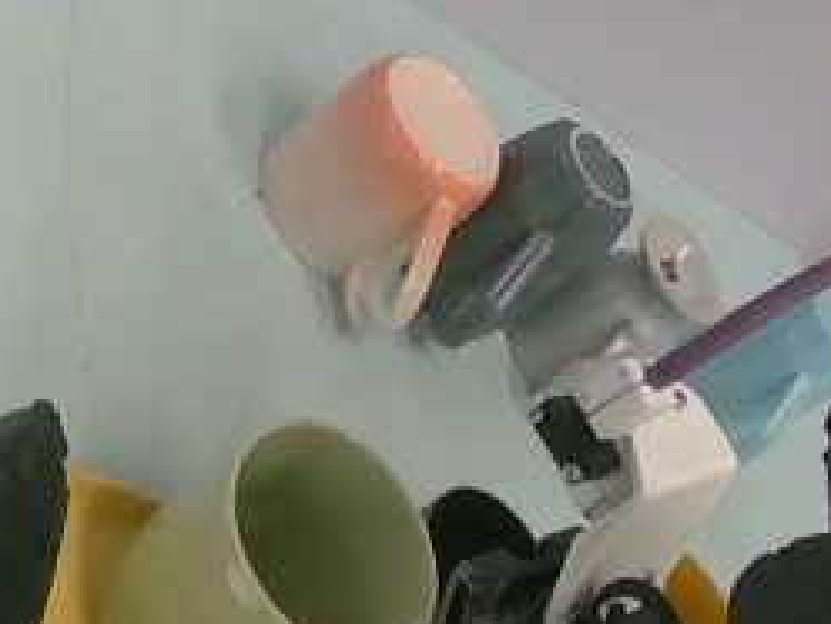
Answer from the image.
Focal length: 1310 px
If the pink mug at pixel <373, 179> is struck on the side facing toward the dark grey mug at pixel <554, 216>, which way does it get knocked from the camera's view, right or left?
left
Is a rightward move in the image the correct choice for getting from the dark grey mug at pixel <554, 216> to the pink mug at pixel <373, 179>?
no
